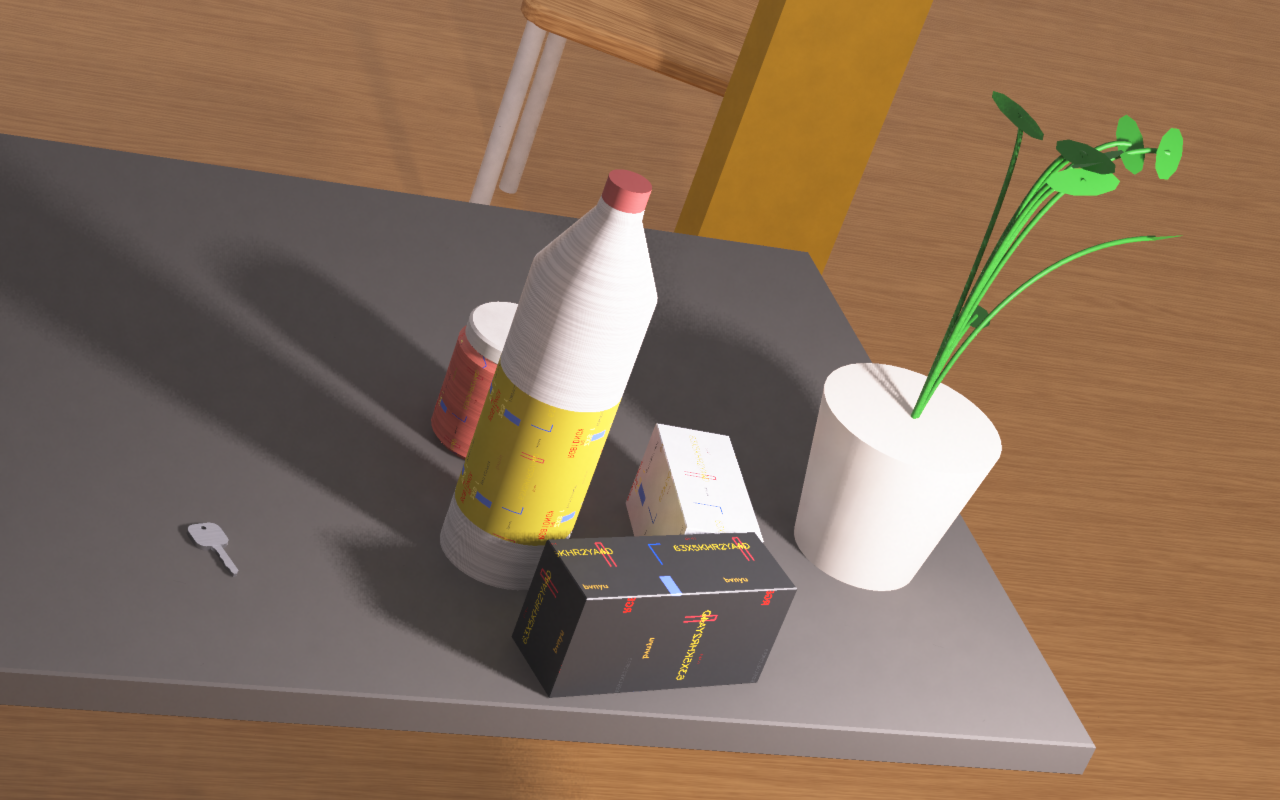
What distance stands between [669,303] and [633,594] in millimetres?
581

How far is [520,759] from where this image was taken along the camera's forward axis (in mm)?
2852

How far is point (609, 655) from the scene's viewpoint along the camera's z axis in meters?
1.759

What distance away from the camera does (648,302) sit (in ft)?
5.753

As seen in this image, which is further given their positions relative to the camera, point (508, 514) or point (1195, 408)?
point (1195, 408)

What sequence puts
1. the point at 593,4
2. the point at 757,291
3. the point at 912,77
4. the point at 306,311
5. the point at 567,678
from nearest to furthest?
the point at 567,678
the point at 306,311
the point at 757,291
the point at 593,4
the point at 912,77

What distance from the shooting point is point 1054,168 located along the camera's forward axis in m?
1.828

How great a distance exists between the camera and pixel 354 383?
6.592ft

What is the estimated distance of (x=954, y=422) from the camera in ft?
6.510

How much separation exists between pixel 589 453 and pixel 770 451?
346mm

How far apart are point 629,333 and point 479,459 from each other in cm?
14.9

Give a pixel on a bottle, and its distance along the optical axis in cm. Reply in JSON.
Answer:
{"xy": [554, 390], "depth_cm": 176.2}

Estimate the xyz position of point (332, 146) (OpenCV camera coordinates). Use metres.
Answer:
(-0.458, -0.377, 3.907)

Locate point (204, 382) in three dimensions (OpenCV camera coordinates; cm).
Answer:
(-32.3, -1.3, 194.6)

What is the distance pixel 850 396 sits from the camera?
196.7 centimetres

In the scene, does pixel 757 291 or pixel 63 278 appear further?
pixel 757 291

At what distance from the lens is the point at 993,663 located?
1963 millimetres

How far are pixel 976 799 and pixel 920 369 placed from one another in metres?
0.991
